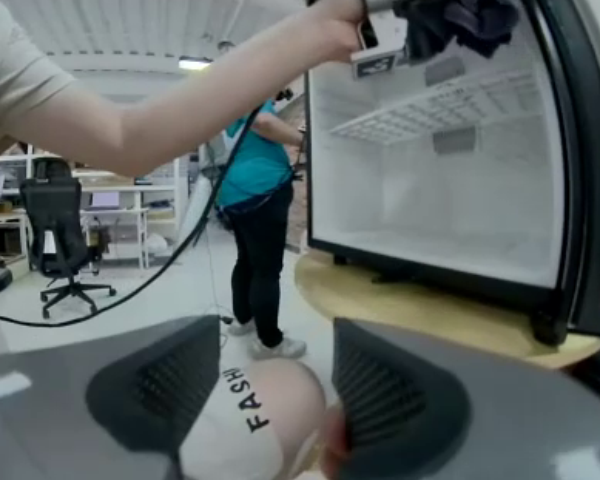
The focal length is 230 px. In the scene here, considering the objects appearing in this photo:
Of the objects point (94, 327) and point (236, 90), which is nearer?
point (236, 90)

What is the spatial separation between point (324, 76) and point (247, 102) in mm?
299

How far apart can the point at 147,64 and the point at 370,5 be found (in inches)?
148.14

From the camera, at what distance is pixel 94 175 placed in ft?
7.048

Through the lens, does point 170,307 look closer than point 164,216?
Yes

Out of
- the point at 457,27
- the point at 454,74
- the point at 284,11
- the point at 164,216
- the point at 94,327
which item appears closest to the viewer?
the point at 457,27

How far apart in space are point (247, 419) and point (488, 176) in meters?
0.509

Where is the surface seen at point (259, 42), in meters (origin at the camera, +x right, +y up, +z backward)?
(-0.038, 0.207, -0.189)

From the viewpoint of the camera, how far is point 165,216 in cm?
271.4

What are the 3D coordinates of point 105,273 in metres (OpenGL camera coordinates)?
(-2.236, -0.468, -2.169)

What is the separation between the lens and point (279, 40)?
18.9cm

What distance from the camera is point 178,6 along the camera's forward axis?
1.489 metres

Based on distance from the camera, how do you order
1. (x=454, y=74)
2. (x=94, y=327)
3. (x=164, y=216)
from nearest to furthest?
1. (x=454, y=74)
2. (x=94, y=327)
3. (x=164, y=216)

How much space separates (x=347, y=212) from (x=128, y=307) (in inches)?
76.92

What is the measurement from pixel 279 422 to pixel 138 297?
7.001ft

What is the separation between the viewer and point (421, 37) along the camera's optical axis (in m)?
0.194

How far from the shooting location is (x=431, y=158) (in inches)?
17.16

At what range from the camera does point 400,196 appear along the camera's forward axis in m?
0.511

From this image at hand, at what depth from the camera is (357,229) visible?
0.498m

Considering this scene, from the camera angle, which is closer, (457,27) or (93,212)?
(457,27)

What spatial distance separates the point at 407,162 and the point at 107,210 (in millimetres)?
2965

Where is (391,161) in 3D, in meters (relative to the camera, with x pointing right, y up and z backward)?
(0.220, 0.182, -0.517)

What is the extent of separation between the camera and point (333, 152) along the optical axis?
0.453 m
